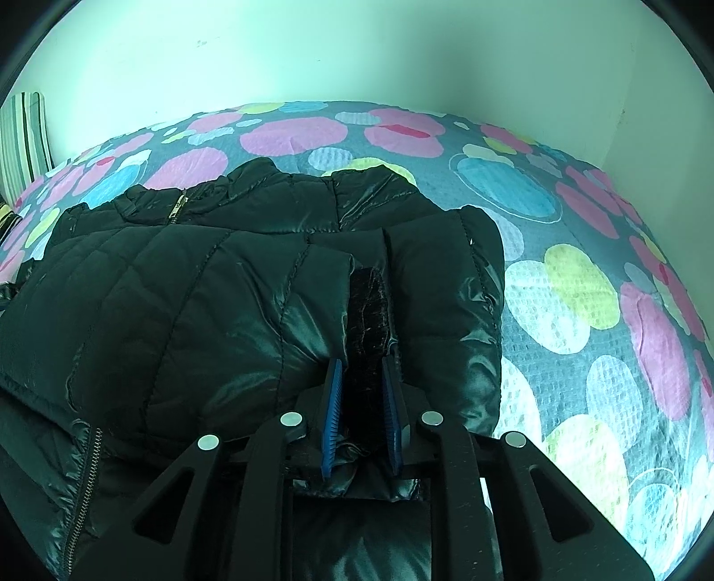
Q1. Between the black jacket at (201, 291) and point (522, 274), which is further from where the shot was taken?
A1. Point (522, 274)

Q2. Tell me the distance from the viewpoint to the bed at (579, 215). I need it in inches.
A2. About 11 in

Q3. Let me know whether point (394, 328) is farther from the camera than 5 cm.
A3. Yes

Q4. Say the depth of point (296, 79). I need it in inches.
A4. About 17 in

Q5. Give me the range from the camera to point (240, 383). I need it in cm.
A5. About 10 cm

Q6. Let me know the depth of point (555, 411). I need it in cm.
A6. About 12 cm

